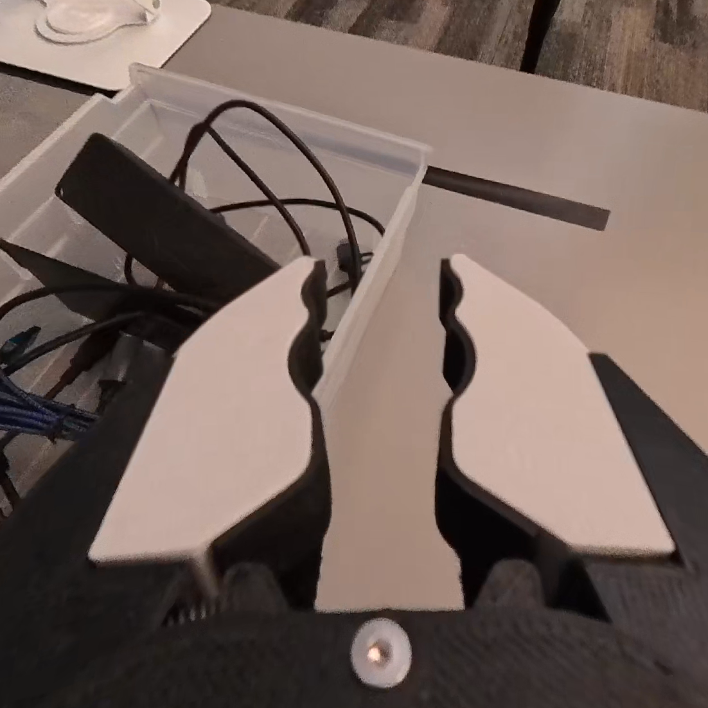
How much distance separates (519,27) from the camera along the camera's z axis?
1648mm

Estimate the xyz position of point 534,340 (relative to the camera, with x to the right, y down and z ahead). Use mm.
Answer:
(35, -3, 97)

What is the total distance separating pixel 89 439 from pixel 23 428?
0.719 feet

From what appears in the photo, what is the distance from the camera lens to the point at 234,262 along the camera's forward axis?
29.5 cm

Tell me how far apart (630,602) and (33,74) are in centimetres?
62.4

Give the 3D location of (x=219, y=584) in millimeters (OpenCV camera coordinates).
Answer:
(-16, 28, 70)

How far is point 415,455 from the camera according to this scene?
0.317m

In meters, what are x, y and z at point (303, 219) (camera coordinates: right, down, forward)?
(-0.037, -0.106, 0.389)

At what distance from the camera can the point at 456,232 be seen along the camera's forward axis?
1.275 ft

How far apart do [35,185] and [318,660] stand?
1.086 feet

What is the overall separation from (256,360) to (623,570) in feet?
0.212

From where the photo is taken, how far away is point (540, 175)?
16.17 inches

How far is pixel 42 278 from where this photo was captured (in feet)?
1.038

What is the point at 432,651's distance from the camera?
5.4 cm

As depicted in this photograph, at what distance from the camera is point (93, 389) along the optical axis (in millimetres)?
343

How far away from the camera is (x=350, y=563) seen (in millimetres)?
295
